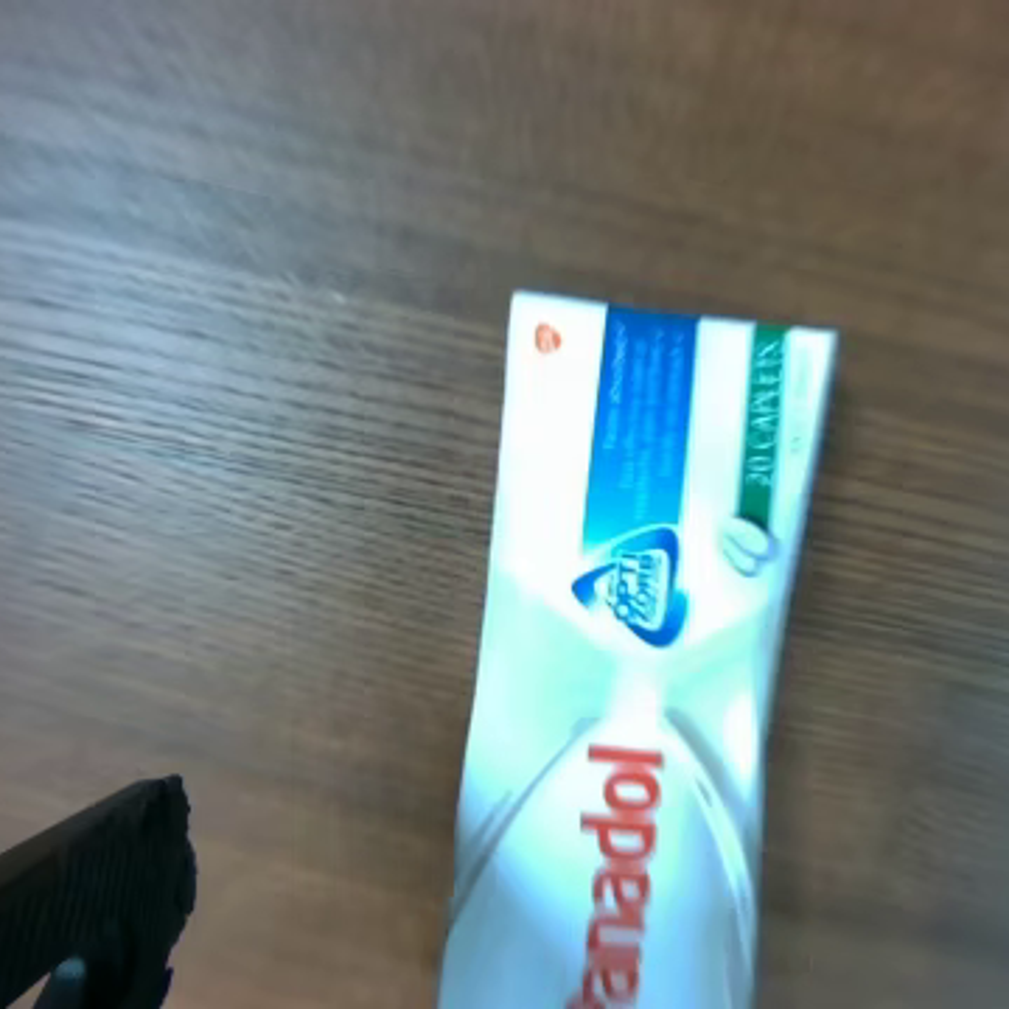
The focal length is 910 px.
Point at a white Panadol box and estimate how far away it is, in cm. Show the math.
Position in the image: (662, 405)
Opposite edges: (480, 650), (770, 680)
Span in pixels = √((770 − 480)² + (680 − 650)²) = 292 px
Real span ≈ 4.5 cm
Distance = focal length × real span / span in pixels = 910 × 4.5 / 292 = 14.0 cm
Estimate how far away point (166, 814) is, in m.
0.091
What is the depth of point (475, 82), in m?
0.166
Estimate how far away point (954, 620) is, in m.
0.174
